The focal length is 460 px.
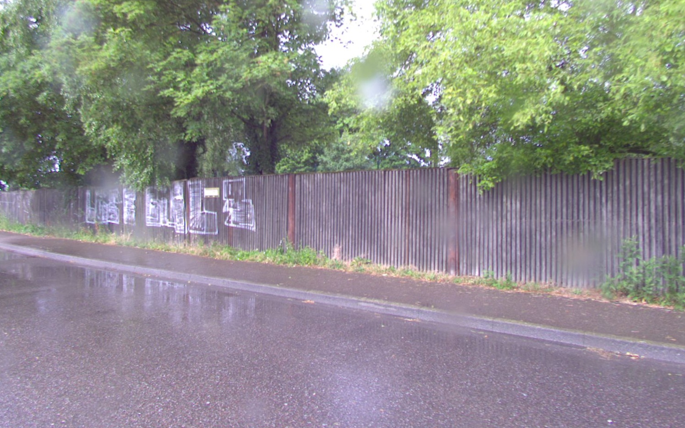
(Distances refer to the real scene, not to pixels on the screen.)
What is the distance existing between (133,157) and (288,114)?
478 cm

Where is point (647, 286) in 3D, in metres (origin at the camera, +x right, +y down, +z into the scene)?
(4.37, 1.01, 6.76)

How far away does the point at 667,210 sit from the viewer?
683 cm

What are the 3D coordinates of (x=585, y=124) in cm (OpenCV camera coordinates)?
(374, -135, 712)

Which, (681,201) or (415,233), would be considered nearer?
(681,201)

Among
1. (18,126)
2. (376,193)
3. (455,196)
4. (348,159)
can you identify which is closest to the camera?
(455,196)

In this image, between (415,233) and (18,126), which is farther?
(18,126)

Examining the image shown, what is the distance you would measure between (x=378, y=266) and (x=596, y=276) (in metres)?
3.90

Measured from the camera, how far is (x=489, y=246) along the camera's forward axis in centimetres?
833

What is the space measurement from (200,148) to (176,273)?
15.4 feet

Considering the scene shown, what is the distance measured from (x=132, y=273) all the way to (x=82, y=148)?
9.56 metres

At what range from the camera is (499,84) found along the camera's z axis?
5.68 m

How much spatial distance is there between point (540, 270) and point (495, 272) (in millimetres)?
773

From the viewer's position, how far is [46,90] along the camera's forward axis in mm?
16678

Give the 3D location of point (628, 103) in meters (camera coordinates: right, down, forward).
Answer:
(3.71, -1.39, 6.00)

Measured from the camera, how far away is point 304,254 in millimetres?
10246

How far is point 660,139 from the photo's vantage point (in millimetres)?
6770

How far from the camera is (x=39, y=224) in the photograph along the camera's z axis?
2142 centimetres

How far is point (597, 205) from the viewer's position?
7.35 m

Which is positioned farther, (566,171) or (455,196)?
(455,196)

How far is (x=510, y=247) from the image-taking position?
8097 mm

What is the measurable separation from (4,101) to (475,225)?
48.6 feet

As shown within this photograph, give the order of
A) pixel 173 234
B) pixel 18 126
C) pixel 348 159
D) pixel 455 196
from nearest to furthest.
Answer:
pixel 455 196 < pixel 173 234 < pixel 18 126 < pixel 348 159
